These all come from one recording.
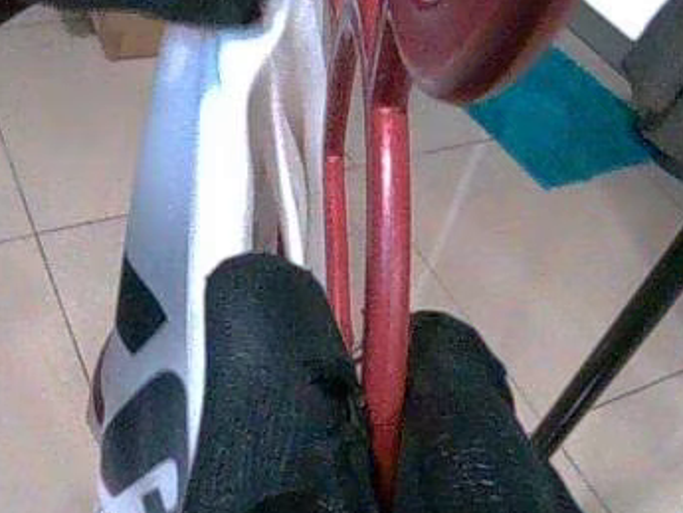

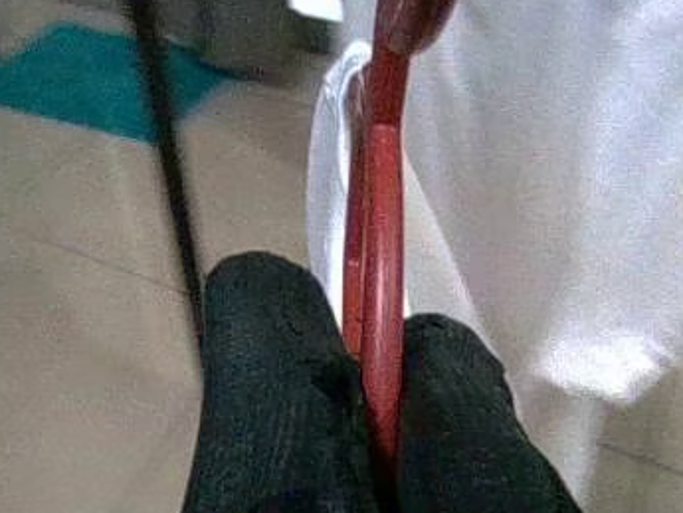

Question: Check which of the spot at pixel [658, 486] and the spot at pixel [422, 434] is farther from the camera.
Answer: the spot at pixel [658, 486]

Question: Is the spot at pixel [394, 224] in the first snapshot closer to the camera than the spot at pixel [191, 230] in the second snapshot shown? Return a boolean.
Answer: true

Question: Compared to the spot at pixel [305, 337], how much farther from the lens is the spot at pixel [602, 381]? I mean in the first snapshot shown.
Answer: 48 centimetres

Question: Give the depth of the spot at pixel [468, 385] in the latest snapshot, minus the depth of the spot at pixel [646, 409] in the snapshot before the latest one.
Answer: -98 centimetres

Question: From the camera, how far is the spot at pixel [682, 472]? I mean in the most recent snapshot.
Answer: 93 centimetres

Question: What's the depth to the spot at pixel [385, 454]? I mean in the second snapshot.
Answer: 7 centimetres

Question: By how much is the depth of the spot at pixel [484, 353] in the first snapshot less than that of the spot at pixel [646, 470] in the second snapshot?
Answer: 85 centimetres

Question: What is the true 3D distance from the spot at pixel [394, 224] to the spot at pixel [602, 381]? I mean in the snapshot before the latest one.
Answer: 50 centimetres

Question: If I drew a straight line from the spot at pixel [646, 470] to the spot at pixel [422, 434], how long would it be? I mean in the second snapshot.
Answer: 96 centimetres

